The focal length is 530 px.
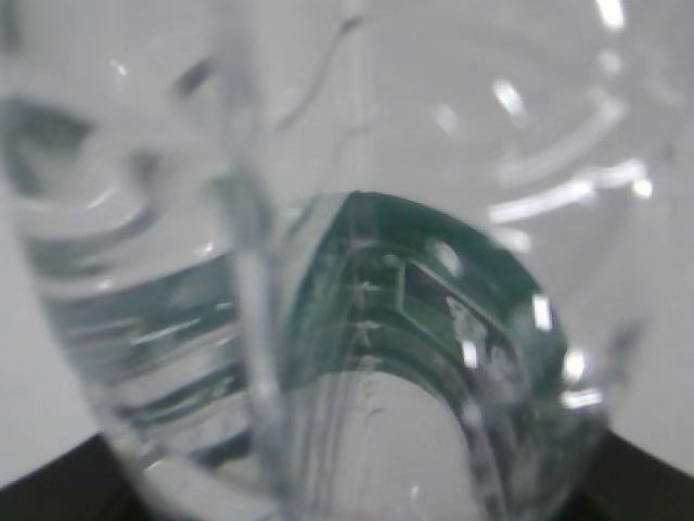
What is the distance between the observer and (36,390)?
1.146 ft

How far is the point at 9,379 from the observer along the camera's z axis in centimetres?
32.5

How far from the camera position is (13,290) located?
0.33 metres
